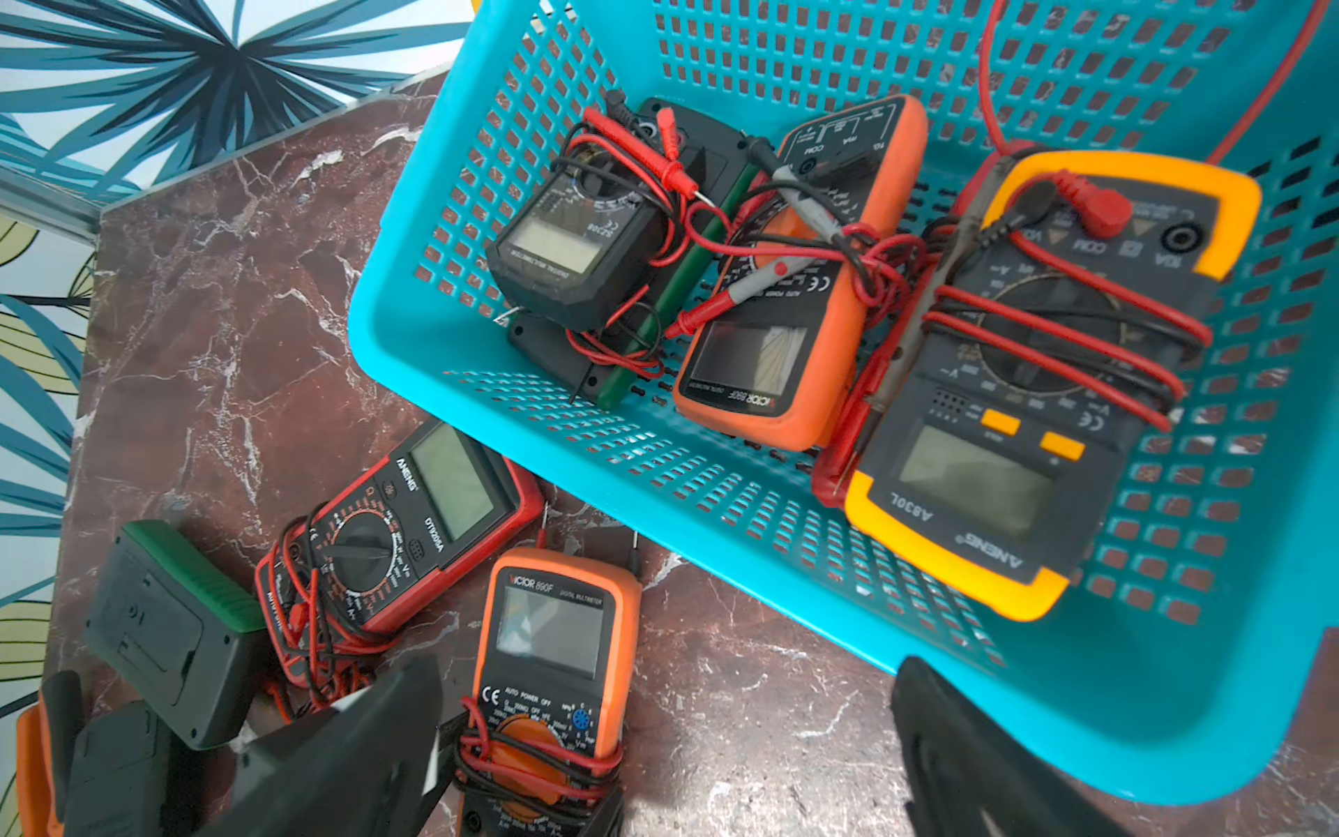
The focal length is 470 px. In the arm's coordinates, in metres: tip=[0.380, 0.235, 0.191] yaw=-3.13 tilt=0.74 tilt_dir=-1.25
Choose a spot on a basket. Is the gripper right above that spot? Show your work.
Basket: pixel (406, 341)
Where the gripper would land: (745, 589)
Offset right in the image ≈ -0.153 m
Offset up in the image ≈ 0.113 m
Image right, in the arm's axes = (cos(yaw), sin(yaw)) = (cos(-3.13), sin(-3.13)) = (-1.000, -0.012)
Image up, in the arm's axes = (-sin(yaw), cos(yaw)) = (0.012, -1.000)
Move = offset right × image right + offset up × image up = -0.153 × (-1.000, -0.012) + 0.113 × (0.012, -1.000) = (0.154, -0.111) m
New position = tip + move = (0.380, 0.235) + (0.154, -0.111) = (0.534, 0.124) m
Distance to move = √(0.154² + (-0.111)²) = 0.190 m
Lined up (within 0.02 m)? 0.190 ≥ 0.02, so no
